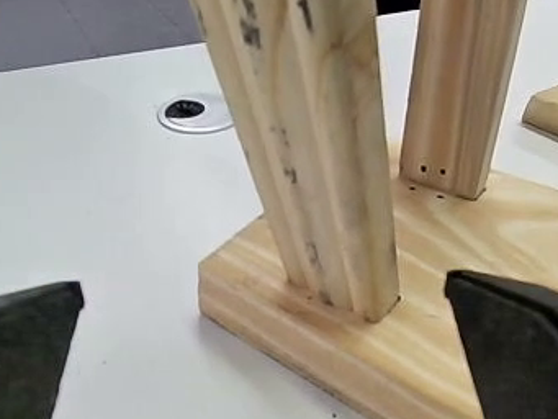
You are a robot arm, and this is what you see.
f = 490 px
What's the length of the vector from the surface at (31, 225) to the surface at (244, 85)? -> about 17.6cm
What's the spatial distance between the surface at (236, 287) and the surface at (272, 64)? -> about 9.1cm
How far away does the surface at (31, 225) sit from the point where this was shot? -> about 25.3cm
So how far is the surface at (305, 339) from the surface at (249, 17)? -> about 10.5cm
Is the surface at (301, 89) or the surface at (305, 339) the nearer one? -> the surface at (301, 89)
